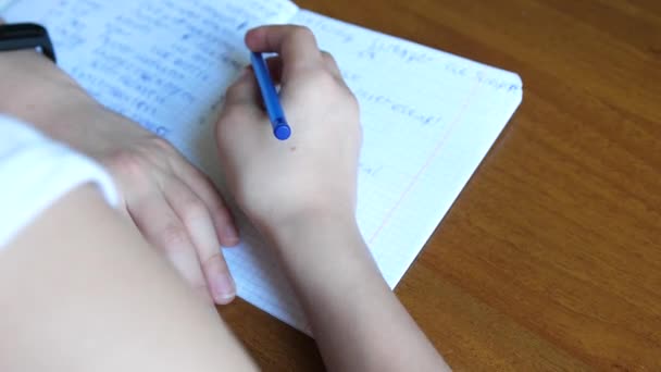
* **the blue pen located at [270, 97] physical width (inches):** 0.3
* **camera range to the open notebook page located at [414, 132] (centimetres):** 67.6
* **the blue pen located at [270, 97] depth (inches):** 24.5
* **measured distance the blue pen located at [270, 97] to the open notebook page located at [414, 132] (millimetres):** 102
